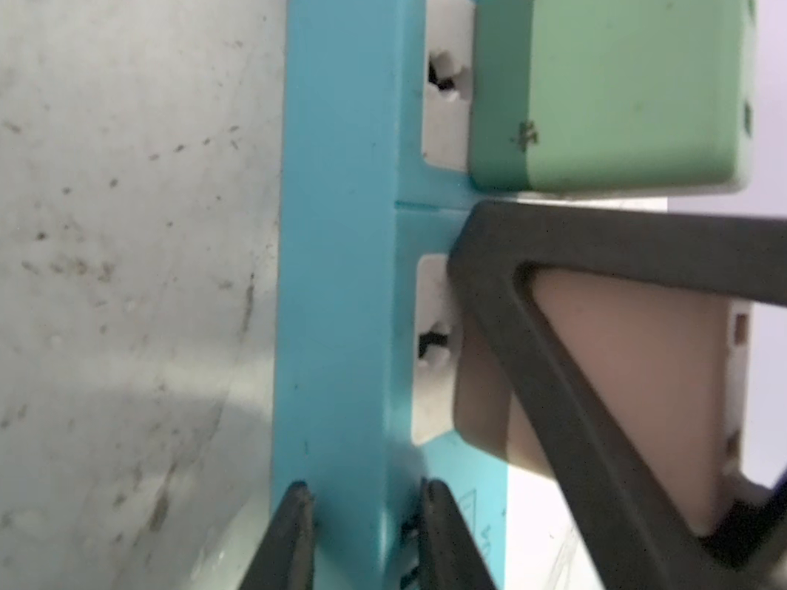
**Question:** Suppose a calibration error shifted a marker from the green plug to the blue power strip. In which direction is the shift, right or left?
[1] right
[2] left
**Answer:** [2] left

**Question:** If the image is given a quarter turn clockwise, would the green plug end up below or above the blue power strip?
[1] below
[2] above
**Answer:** [1] below

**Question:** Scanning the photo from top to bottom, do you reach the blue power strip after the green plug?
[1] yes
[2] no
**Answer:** [1] yes

